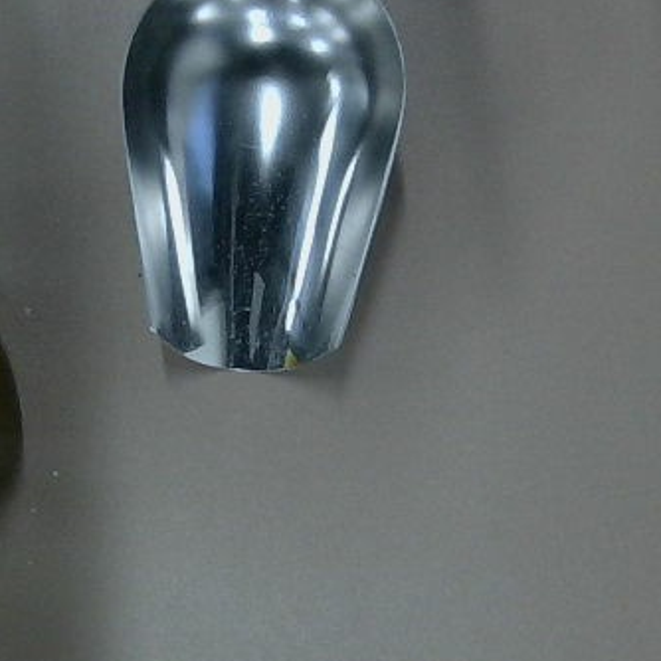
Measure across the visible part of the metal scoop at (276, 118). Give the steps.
Actual size ~ 9.7 cm
Endpoints: (125, 118), (400, 118)
Size in the image = 400 - 125 = 275 px
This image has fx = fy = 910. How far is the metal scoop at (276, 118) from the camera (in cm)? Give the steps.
Distance = focal length * actual size / size in the image = 910 * 9.7 / 275 = 32.1 cm
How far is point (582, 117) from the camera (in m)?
0.351
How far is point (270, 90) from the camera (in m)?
0.318
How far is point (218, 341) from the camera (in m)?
0.345
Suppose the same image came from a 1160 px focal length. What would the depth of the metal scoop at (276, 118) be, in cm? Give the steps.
Distance = focal length * actual size / size in the image = 1160 * 9.7 / 275 = 40.9 cm
